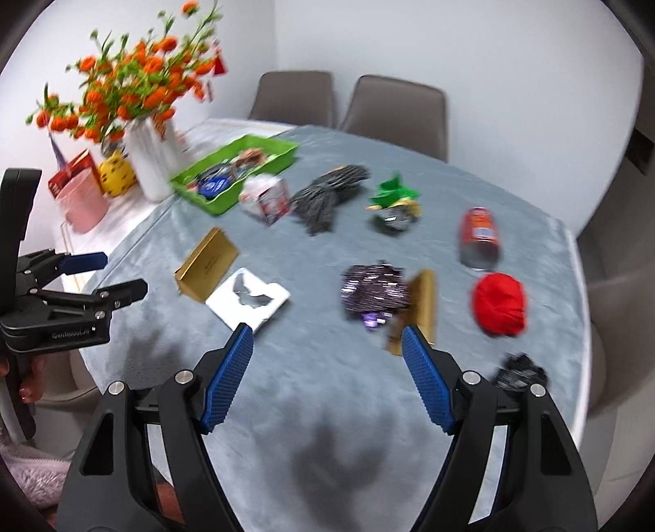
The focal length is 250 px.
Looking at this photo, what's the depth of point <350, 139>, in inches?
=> 23.9 inches
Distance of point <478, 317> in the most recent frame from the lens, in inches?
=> 10.8 inches
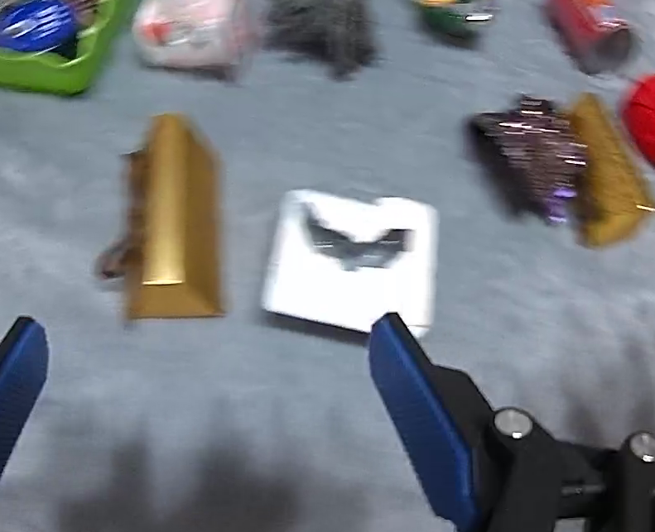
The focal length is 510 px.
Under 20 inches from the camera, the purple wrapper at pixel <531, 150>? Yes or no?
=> Yes
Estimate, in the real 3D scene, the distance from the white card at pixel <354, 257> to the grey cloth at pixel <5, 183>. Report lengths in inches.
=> 8.2 inches
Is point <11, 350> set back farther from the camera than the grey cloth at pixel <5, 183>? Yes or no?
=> No
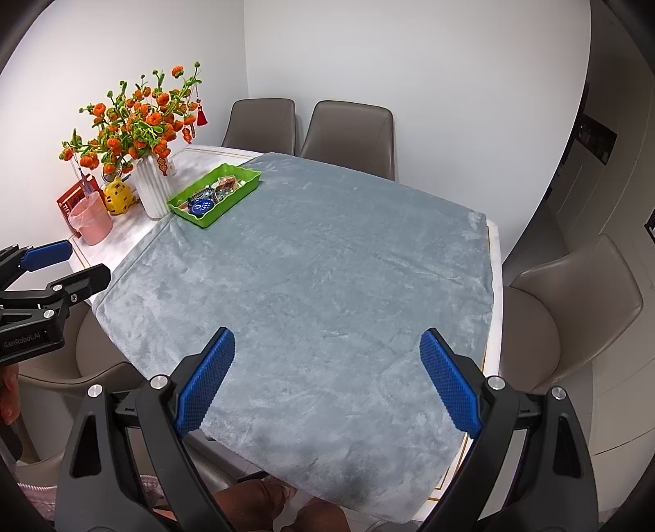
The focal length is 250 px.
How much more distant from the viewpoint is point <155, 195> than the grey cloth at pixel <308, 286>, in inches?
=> 3.1 inches
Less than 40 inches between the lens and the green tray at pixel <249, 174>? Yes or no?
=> Yes
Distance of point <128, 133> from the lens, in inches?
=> 15.3 inches
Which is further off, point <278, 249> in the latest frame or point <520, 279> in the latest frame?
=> Point <520, 279> in the latest frame
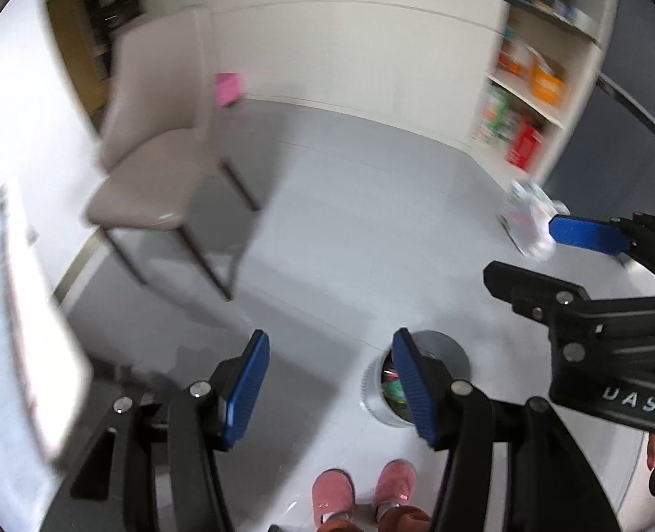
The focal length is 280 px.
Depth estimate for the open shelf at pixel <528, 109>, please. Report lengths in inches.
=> 39.3 inches
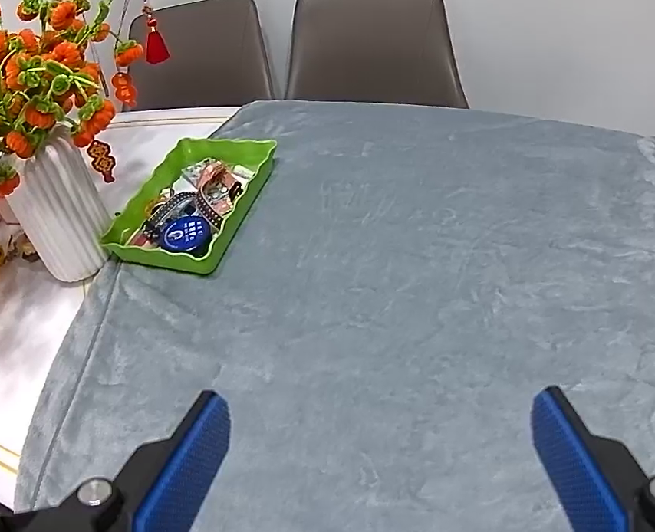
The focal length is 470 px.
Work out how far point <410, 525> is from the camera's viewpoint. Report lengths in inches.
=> 13.5 inches
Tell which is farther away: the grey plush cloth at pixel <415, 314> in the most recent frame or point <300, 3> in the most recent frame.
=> Point <300, 3> in the most recent frame
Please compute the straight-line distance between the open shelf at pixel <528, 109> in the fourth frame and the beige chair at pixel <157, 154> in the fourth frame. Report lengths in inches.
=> 66.6 inches
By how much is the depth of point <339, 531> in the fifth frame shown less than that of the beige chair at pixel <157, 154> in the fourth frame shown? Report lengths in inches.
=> 14.6 inches
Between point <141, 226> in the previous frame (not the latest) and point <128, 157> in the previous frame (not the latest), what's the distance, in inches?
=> 14.7 inches
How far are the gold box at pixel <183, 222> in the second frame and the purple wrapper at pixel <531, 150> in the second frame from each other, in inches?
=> 8.3 inches
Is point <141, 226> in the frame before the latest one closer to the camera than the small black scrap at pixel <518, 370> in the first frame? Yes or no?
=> No
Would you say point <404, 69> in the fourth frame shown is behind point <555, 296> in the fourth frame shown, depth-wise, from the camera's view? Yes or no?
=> Yes
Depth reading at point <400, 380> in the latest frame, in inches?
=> 17.3 inches
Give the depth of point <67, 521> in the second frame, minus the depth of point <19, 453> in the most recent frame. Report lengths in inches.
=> -8.9 inches
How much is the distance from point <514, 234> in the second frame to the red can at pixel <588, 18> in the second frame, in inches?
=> 9.0 inches
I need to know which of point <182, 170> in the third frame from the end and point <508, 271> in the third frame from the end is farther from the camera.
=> Point <508, 271> in the third frame from the end
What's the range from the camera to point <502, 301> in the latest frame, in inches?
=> 19.2 inches
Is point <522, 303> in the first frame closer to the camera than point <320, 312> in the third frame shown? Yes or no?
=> Yes
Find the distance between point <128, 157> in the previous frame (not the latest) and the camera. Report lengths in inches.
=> 29.2 inches
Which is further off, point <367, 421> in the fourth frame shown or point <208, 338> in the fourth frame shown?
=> Point <208, 338> in the fourth frame shown
